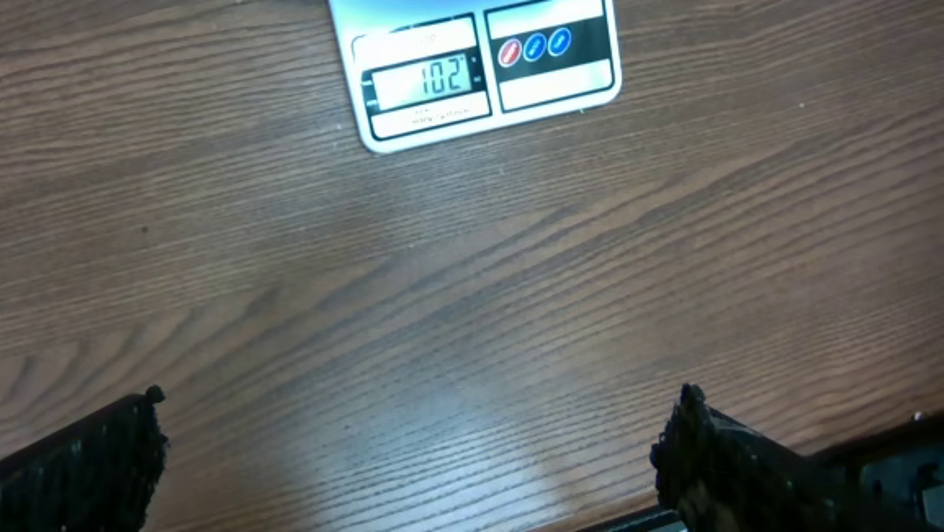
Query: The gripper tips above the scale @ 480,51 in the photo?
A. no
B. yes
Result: A
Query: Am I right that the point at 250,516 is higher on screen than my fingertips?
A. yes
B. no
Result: B
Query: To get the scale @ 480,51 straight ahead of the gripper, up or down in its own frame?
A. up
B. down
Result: A
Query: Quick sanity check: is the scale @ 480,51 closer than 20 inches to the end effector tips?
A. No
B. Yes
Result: B
